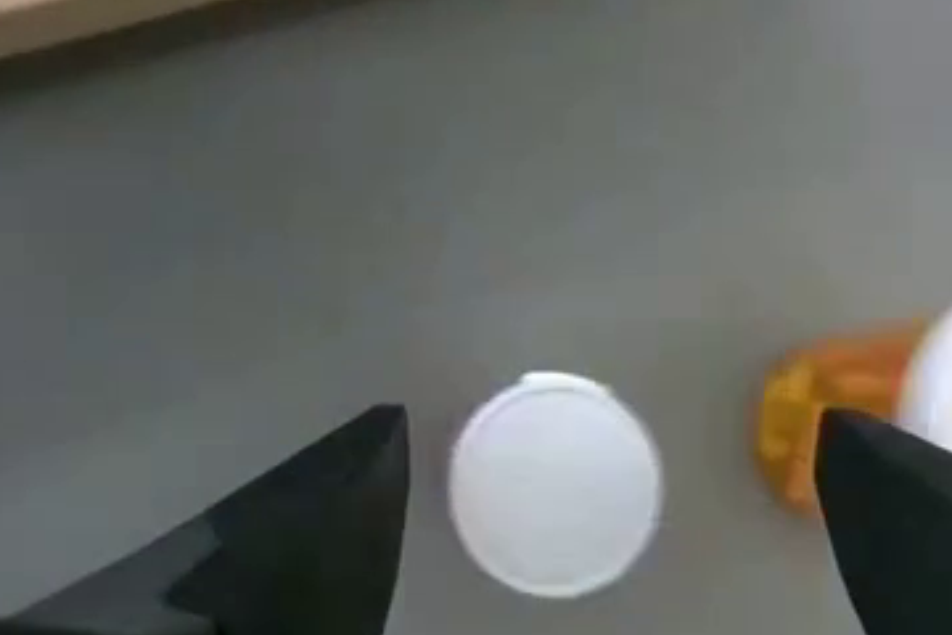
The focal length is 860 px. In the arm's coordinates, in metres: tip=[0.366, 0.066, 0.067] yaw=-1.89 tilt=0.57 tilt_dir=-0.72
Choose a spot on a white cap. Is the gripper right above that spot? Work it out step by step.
White cap: at (551, 461)
Spot straight below the gripper: (613, 444)
Gap right in the image ≈ -0.008 m
Gap up in the image ≈ -0.002 m
Image right, in the arm's axes = (cos(yaw), sin(yaw)) = (cos(-1.89), sin(-1.89)) = (-0.314, -0.949)
Image up, in the arm's axes = (-sin(yaw), cos(yaw)) = (0.949, -0.314)
Move = gap right · image right + gap up · image up = -0.008 · (-0.314, -0.949) + (-0.002) · (0.949, -0.314) = (0.001, 0.008) m
Goal = tip + move = (0.366, 0.066) + (0.001, 0.008) = (0.367, 0.074) m
Length of the move = √(0.001² + 0.008²) = 0.008 m
Lined up (within 0.02 m)? 0.008 < 0.02, so yes
